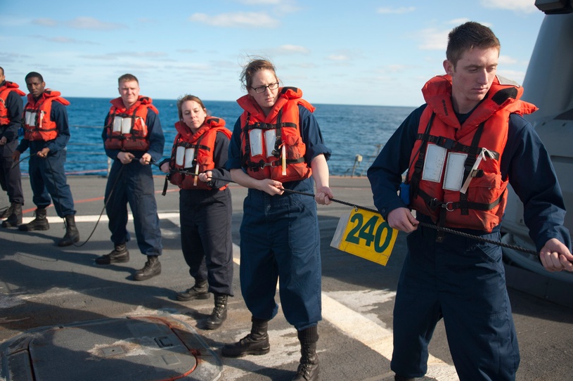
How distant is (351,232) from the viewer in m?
3.23

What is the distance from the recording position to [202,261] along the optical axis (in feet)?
16.1

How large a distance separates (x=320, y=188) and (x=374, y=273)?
292 centimetres

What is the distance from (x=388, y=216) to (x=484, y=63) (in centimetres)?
92

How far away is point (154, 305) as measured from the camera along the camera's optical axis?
4.73 metres

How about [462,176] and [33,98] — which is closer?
[462,176]

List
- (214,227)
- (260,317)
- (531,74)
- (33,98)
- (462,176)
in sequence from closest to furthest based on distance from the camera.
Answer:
(462,176), (260,317), (214,227), (531,74), (33,98)

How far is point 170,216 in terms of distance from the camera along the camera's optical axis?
8408 millimetres

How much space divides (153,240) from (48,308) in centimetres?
131

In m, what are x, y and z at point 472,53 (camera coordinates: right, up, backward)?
(0.91, 0.67, -2.36)

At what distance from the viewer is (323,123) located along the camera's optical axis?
260ft

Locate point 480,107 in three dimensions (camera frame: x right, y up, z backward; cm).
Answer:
(99, 42, -245)

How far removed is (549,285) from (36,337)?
473 cm

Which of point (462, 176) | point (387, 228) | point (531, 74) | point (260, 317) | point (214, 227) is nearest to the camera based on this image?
point (462, 176)

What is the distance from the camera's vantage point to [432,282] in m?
2.65

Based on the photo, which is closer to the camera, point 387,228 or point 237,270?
point 387,228

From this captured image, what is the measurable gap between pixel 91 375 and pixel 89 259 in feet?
9.57

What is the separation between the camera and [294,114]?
3.47 meters

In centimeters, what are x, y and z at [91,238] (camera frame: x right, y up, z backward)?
(-275, -67, -693)

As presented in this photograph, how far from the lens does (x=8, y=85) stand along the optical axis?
7.63 meters

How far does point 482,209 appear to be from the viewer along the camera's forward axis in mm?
2469

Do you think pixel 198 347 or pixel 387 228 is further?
pixel 198 347

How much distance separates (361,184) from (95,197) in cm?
740
